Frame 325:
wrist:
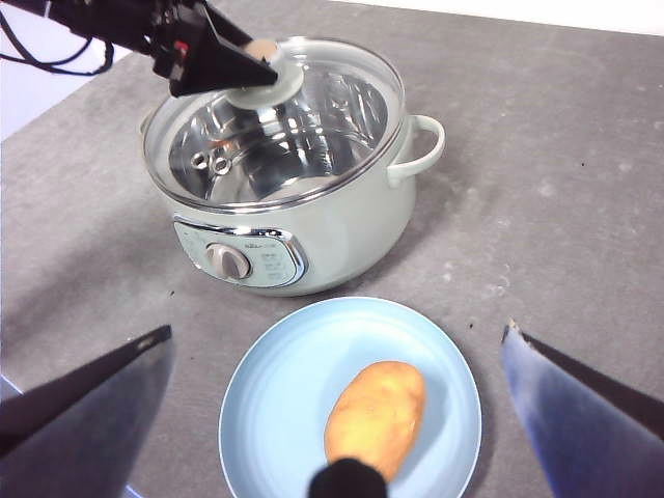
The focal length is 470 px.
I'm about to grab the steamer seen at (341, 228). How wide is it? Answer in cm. 22.3
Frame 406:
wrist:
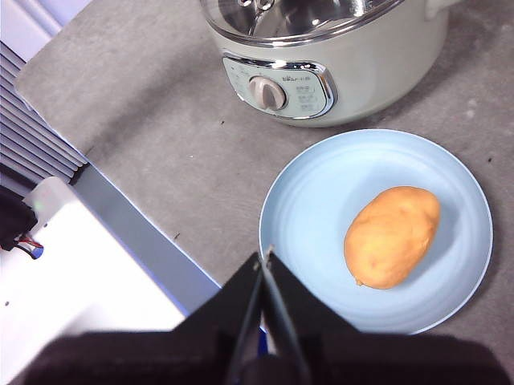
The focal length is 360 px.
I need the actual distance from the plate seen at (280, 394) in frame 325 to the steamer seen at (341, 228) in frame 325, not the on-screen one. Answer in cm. 14.9
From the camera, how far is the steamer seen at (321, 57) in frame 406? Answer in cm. 30.5
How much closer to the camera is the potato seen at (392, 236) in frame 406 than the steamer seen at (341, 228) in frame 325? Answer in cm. 10.7
